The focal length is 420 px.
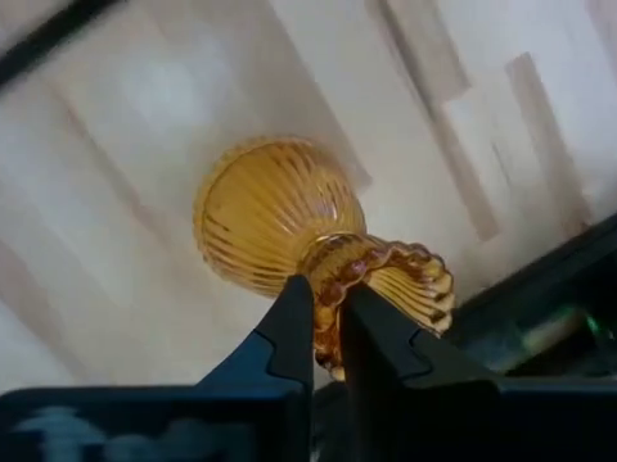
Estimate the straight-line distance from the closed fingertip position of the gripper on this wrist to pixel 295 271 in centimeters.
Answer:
2.4

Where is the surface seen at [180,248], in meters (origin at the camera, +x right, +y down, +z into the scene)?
(-0.059, 0.008, 0.189)

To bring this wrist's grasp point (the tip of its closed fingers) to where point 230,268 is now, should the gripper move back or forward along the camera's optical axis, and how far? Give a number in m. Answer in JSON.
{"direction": "forward", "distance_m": 0.037}

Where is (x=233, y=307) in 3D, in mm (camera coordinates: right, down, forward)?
(-37, 37, 202)

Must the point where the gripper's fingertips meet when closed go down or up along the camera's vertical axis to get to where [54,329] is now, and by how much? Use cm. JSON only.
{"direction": "down", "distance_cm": 2.9}

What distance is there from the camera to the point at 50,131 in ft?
0.546

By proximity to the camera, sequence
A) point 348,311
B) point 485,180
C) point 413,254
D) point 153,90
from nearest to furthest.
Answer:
point 348,311 → point 413,254 → point 153,90 → point 485,180

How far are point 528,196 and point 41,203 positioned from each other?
224 millimetres

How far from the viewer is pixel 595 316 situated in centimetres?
20.4

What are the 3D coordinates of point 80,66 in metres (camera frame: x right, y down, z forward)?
(-0.091, -0.066, 0.161)

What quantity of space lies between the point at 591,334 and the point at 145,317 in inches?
8.75

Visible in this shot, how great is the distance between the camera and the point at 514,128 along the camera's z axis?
19.3 centimetres

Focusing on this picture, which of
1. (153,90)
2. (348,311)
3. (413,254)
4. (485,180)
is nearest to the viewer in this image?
(348,311)

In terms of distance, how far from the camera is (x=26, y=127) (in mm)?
165

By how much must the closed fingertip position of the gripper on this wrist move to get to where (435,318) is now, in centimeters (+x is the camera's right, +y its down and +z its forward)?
(2.9, 0.7, 0.8)

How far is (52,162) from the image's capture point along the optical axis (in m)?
0.170

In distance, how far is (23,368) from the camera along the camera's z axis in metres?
0.197

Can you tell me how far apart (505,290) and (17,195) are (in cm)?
23.1

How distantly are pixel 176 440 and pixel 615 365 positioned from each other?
24.4cm

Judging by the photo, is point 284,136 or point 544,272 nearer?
point 284,136

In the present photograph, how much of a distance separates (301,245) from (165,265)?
0.286 ft

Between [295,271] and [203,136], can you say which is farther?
[203,136]

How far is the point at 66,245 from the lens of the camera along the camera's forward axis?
0.182 m

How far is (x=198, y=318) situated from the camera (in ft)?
0.660

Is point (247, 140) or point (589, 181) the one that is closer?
point (247, 140)

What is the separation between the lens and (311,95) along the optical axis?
0.579 feet

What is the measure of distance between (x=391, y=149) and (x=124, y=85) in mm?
116
